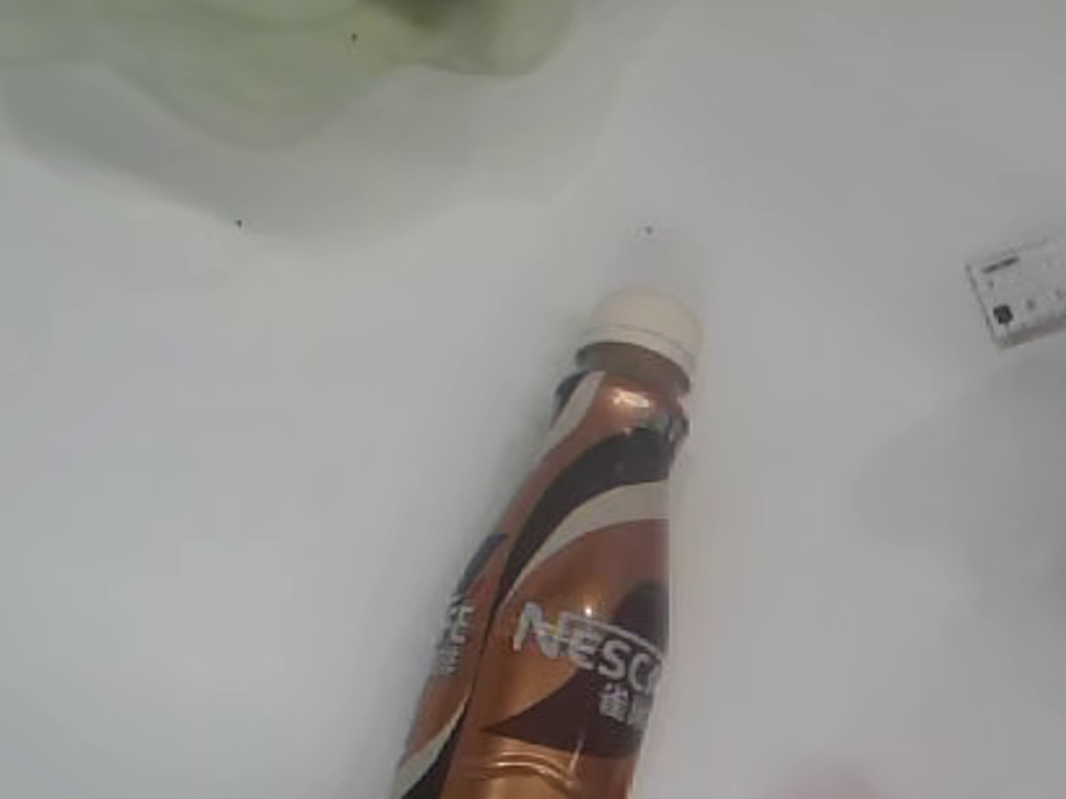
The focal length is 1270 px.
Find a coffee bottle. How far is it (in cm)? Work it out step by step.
Pixel: (553, 680)
Edges: (468, 569), (667, 626)
Size in pixels = √((667 - 468)² + (626 - 569)²) = 207 px
True size ≈ 5.2 cm
Distance from the camera = focal length · true size / size in pixels = 1270 · 5.2 / 207 = 31.9 cm
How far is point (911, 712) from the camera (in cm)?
37.4
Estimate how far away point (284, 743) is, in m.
0.342
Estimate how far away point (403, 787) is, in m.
0.303
